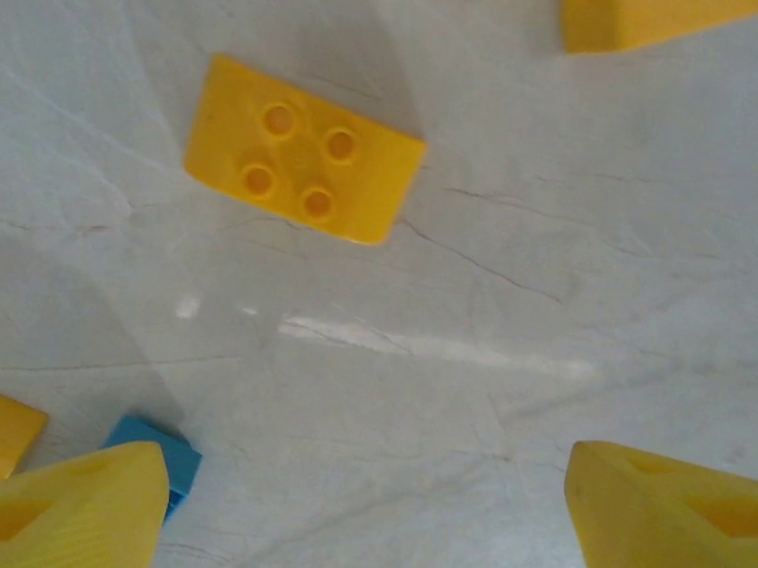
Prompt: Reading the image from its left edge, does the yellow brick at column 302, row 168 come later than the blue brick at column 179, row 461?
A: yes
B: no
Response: A: yes

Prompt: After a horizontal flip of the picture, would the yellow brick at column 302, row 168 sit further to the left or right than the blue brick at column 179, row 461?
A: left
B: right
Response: A: left

